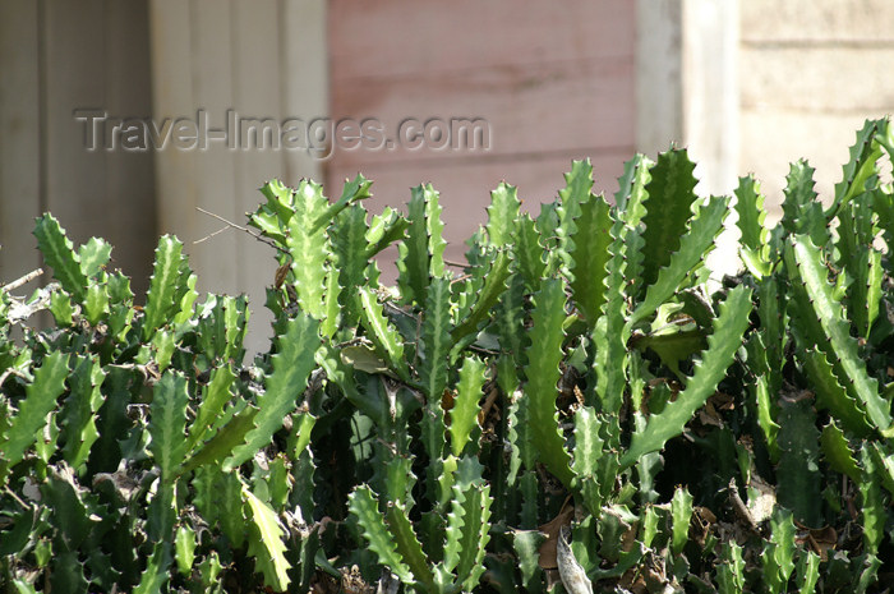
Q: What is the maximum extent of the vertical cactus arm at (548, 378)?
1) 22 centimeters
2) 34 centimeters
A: 1
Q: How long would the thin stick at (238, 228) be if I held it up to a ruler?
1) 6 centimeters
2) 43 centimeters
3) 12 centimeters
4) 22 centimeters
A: 3
